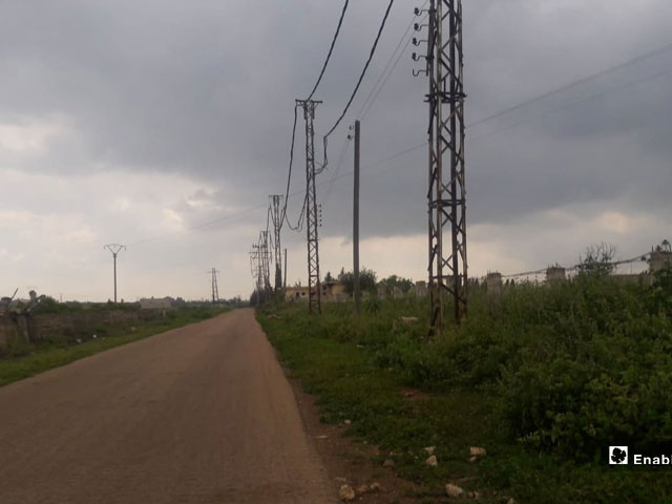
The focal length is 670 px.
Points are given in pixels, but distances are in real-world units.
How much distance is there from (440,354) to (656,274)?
4.14 m

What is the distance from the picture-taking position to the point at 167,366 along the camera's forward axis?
62.9 feet

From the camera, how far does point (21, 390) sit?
1529 cm

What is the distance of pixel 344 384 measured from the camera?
1362 cm

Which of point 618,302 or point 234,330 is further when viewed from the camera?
point 234,330

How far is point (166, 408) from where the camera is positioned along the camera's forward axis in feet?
38.0

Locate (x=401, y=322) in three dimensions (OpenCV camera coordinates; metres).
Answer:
(1.91, 2.06, 19.46)

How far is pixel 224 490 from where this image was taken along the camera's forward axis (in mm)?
6502

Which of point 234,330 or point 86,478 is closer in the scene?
point 86,478

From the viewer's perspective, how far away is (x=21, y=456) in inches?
322

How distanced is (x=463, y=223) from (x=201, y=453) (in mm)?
8912

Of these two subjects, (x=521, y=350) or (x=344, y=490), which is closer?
(x=344, y=490)

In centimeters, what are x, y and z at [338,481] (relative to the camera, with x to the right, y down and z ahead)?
(3, 233, 682)

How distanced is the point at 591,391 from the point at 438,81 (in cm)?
964

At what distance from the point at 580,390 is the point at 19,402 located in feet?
34.7

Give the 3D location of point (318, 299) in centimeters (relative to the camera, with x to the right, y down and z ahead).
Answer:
(-100, 279, 3932)

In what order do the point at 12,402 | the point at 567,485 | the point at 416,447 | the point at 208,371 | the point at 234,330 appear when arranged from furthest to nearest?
the point at 234,330
the point at 208,371
the point at 12,402
the point at 416,447
the point at 567,485

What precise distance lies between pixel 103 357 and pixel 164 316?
51.3 m

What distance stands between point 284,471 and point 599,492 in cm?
324

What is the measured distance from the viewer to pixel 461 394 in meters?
11.4

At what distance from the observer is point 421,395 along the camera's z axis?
1189 cm

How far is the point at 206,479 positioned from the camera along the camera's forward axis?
6.92 meters

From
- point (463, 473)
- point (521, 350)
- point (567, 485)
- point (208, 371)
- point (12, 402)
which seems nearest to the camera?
point (567, 485)
